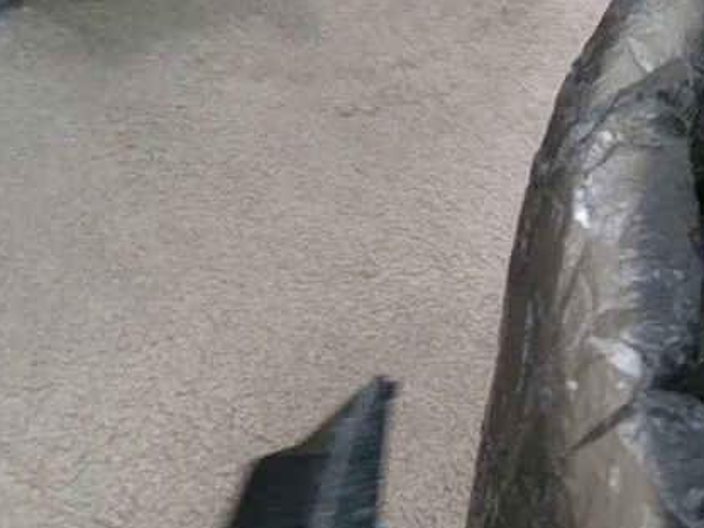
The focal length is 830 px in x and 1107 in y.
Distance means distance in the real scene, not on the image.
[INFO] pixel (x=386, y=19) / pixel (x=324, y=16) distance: 0.034m.
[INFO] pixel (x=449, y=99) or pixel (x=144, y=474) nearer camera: Pixel (x=144, y=474).
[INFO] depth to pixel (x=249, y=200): 0.396m.
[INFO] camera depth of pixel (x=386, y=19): 0.471m.
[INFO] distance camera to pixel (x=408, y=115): 0.437m.
